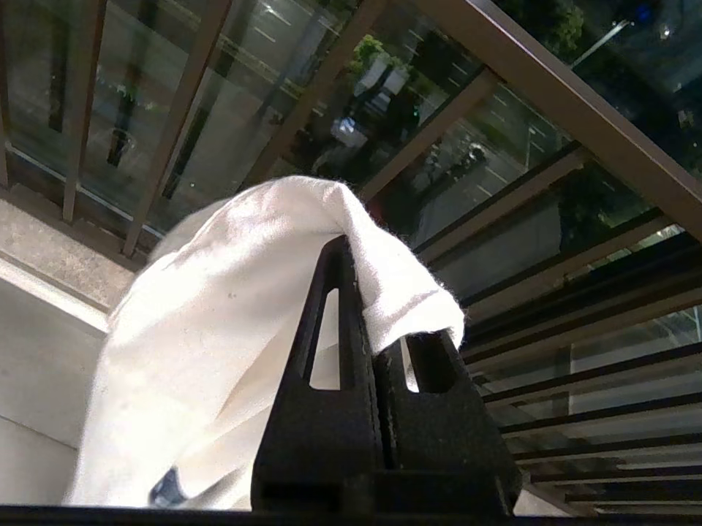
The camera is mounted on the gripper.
Question: How far would I have to move to get from the spot at pixel (523, 403) to the spot at pixel (142, 170) in a straight line? [centimetres] Tell me briefly.
Answer: Close to 86 cm.

Question: How far would I have to move to get from the spot at pixel (534, 372) to the spot at pixel (433, 229) in a straight line? [centimetres] Tell me briefly.
Answer: Close to 38 cm.

Question: How far would I have to move to get from the spot at pixel (451, 91) to the spot at pixel (522, 366) in a straight line? [centimetres] Tell me briefly.
Answer: Close to 57 cm.

Question: Tell me the distance from the camera to the spot at pixel (451, 91). [centimetres] Tell me briefly.
Answer: The depth is 53 cm.

